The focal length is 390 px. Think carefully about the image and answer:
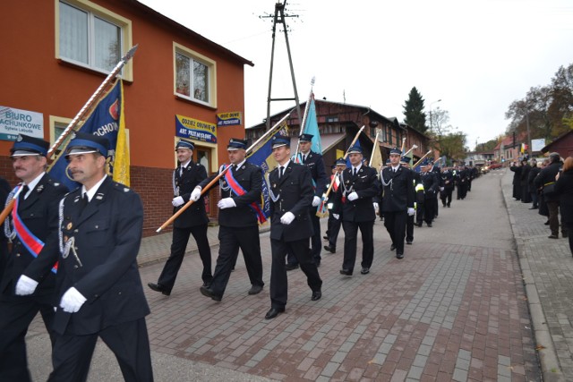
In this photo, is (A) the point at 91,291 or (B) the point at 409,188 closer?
(A) the point at 91,291

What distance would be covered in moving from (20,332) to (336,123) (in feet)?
88.2

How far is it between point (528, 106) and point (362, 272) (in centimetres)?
5945

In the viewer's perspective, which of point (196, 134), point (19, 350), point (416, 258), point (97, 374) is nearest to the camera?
point (19, 350)

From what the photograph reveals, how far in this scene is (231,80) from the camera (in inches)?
582

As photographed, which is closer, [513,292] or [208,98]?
[513,292]

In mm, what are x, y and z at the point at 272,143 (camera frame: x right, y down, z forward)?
(-177, -607, 5043)

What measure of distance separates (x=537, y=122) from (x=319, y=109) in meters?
37.4

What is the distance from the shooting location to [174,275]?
18.0 ft

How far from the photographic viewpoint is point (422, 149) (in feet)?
200

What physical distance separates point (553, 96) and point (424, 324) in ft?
172

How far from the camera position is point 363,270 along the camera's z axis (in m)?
6.65

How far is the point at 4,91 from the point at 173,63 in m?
5.12

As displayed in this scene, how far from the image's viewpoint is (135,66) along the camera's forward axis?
10.9 m

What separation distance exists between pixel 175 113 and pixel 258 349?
9.73m

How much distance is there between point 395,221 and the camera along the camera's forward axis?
7.98 meters

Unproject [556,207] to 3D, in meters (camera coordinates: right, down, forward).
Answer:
(6.29, 0.40, 9.20)

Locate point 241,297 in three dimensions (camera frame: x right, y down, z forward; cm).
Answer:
(-63, 148, 550)

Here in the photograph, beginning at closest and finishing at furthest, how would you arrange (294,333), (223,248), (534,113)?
(294,333)
(223,248)
(534,113)

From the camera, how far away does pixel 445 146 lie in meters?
57.9

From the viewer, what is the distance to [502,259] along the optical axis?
773cm

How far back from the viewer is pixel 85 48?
981cm
